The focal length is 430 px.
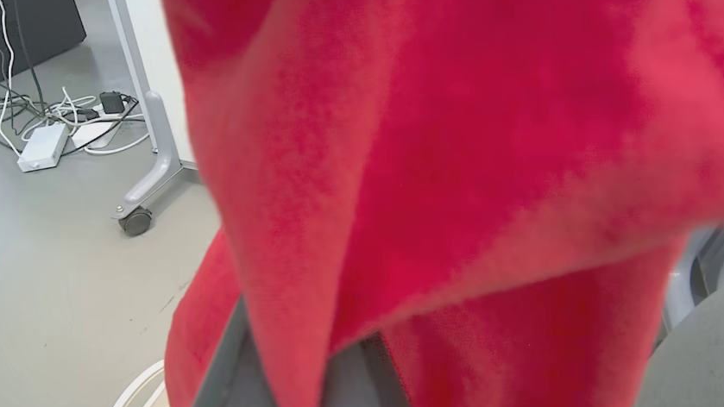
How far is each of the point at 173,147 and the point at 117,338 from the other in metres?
0.428

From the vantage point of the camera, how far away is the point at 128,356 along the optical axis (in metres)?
0.618

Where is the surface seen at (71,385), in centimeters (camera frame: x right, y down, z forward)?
(-43.4, 27.4, 57.4)

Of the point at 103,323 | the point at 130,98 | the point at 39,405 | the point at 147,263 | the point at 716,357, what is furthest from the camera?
the point at 130,98

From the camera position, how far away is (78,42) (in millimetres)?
1785

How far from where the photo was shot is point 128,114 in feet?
3.954

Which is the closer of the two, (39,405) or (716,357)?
(716,357)

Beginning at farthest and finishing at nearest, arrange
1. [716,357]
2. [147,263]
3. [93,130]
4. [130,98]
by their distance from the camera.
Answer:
[130,98] > [93,130] > [147,263] > [716,357]

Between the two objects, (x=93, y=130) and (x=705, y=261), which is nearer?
(x=705, y=261)

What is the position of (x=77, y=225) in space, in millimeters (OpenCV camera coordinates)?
(-618, 48, 841)

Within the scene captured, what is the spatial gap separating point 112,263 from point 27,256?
194 millimetres

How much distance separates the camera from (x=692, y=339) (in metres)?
0.427

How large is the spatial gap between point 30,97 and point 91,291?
1.011 metres

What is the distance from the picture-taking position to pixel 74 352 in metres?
0.616

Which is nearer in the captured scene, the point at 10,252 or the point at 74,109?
the point at 10,252

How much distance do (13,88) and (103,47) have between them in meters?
0.489

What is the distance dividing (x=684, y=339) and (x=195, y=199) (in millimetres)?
854

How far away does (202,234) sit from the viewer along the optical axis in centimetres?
83.1

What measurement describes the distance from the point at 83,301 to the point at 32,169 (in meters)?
0.542

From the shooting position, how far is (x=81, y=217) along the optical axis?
0.864 m

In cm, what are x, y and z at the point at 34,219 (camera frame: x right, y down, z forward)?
(-73.5, 3.6, 85.2)

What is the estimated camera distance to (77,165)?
1014mm

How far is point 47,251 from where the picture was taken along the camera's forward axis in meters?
0.780
